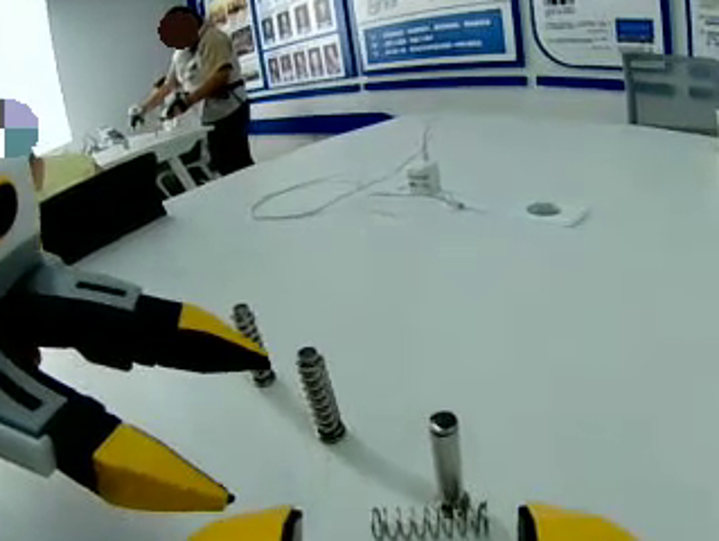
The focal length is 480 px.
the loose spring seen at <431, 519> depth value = 7.6 inches
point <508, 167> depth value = 26.9 inches
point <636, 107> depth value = 58.7 inches
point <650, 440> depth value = 7.9 inches
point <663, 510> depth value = 6.3 inches
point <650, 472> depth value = 7.2 inches
